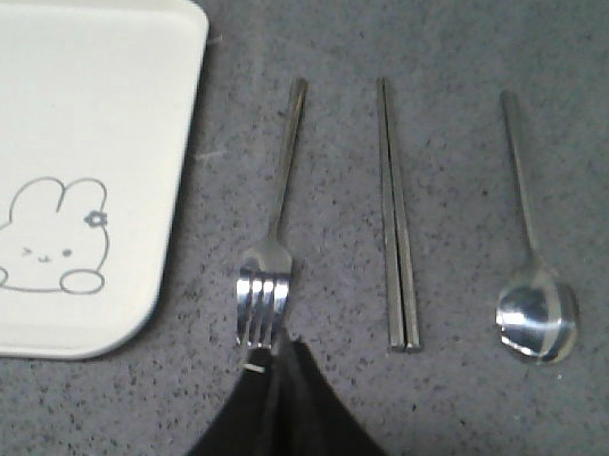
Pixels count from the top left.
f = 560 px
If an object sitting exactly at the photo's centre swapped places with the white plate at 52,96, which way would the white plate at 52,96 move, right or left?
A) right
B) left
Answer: A
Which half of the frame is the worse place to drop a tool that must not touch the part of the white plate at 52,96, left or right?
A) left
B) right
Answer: A
